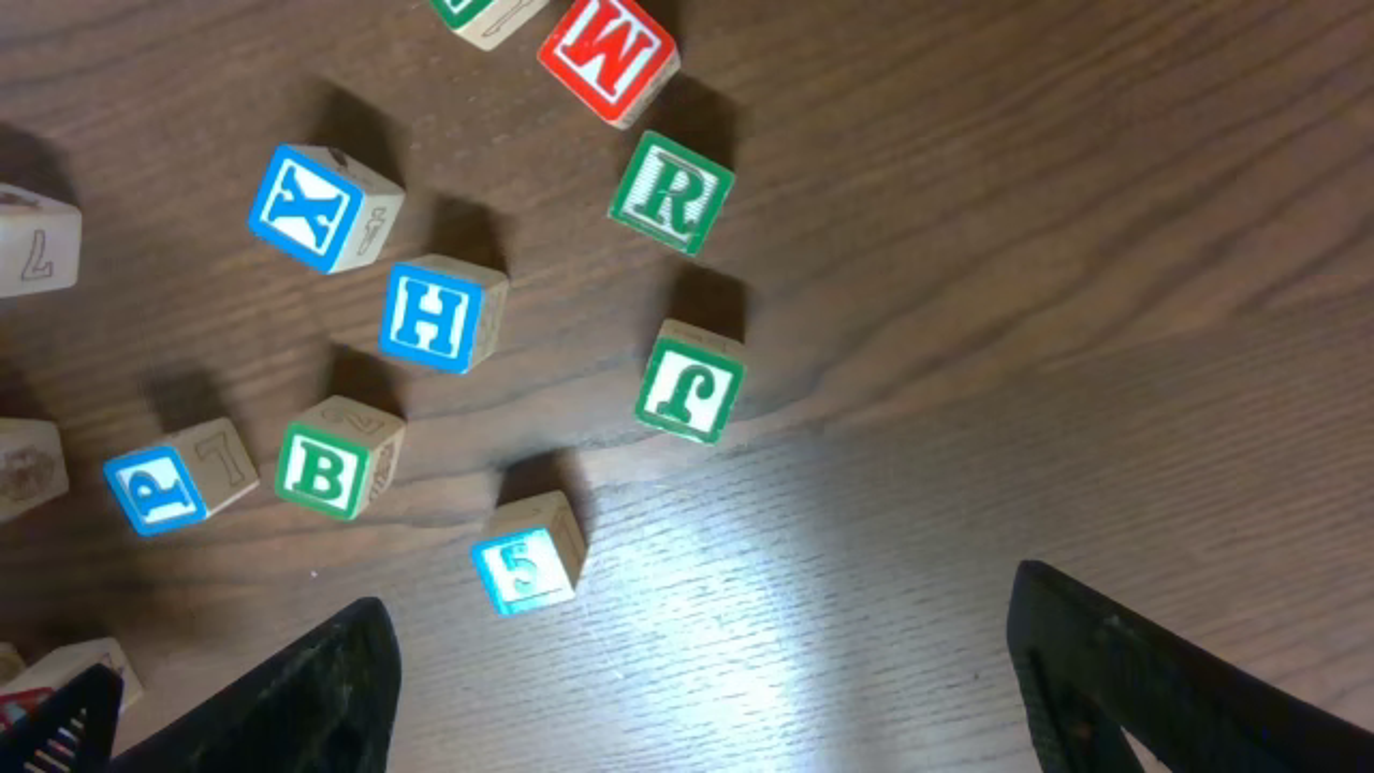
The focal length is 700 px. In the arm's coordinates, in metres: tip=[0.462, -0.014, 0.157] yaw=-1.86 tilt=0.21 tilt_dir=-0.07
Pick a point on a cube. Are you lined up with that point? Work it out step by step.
Cube: pixel (340, 447)
Where the gripper would land: (701, 397)
Error right in the picture ≈ -0.123 m
Error up in the picture ≈ -0.020 m
Picture right, in the arm's axes = (cos(yaw), sin(yaw)) = (cos(-1.86), sin(-1.86)) = (-0.285, -0.958)
Picture up, in the arm's axes = (-sin(yaw), cos(yaw)) = (0.958, -0.285)
Move = error right · picture right + error up · picture up = -0.123 · (-0.285, -0.958) + (-0.020) · (0.958, -0.285) = (0.016, 0.124) m
New position = tip + move = (0.462, -0.014) + (0.016, 0.124) = (0.478, 0.110) m
Distance to move = √(0.016² + 0.124²) = 0.125 m
Lined up (within 0.02 m)? 0.125 ≥ 0.02, so no
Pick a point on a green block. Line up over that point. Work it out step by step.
Green block: pixel (675, 185)
Where the gripper would land: (701, 397)
Error right in the picture ≈ -0.008 m
Error up in the picture ≈ 0.066 m
Picture right, in the arm's axes = (cos(yaw), sin(yaw)) = (cos(-1.86), sin(-1.86)) = (-0.285, -0.958)
Picture up, in the arm's axes = (-sin(yaw), cos(yaw)) = (0.958, -0.285)
Move = error right · picture right + error up · picture up = -0.008 · (-0.285, -0.958) + 0.066 · (0.958, -0.285) = (0.066, -0.011) m
New position = tip + move = (0.462, -0.014) + (0.066, -0.011) = (0.528, -0.025) m
Distance to move = √(0.066² + (-0.011)²) = 0.067 m
Lined up to begin with (within 0.02 m)? 0.067 ≥ 0.02, so no
